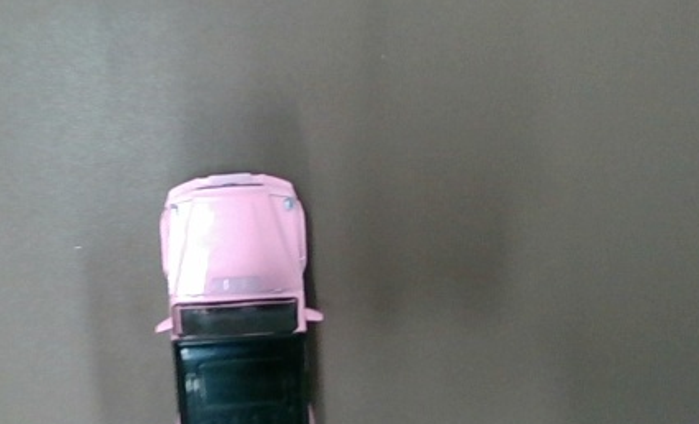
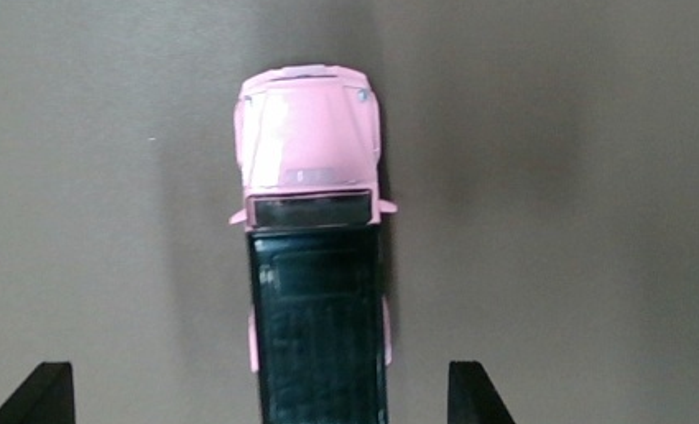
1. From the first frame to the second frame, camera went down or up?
down
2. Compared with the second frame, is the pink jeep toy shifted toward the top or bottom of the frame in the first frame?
bottom
